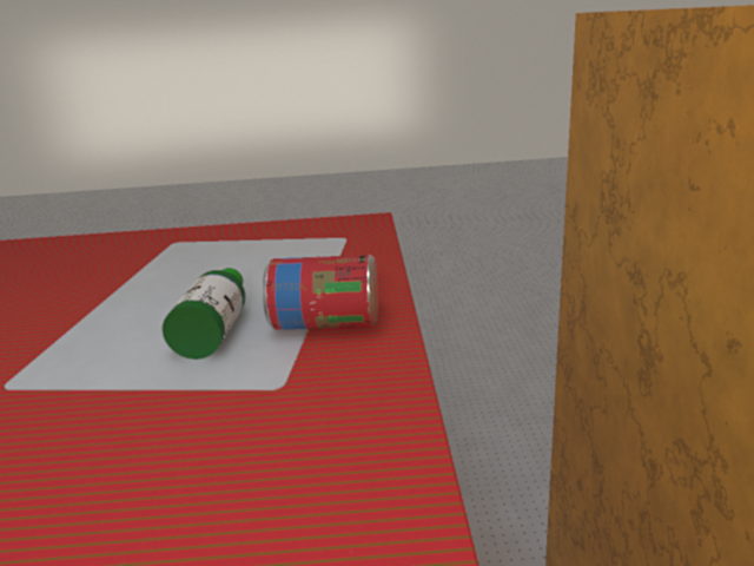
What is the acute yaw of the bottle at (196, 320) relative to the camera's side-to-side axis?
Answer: Around 86 deg.
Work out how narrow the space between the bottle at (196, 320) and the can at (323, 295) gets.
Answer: Around 3.3 cm.
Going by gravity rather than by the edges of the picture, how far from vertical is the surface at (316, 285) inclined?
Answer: Around 34 deg.
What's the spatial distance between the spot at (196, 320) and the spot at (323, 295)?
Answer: Around 12.2 cm.
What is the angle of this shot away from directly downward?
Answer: Around 68 deg.
